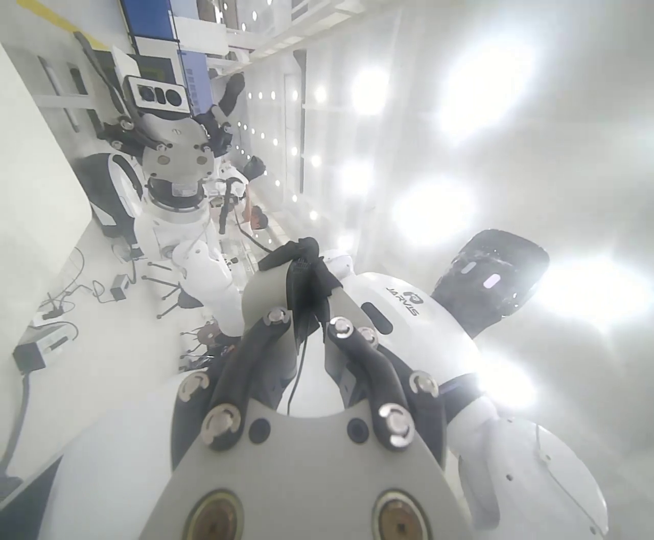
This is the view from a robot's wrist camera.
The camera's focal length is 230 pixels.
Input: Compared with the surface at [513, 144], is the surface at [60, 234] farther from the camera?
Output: no
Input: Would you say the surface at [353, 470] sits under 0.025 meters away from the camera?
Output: no
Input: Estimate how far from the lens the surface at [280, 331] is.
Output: 0.09 meters
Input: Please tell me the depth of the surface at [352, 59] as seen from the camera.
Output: 4.22 meters
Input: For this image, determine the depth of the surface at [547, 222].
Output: 2.58 meters
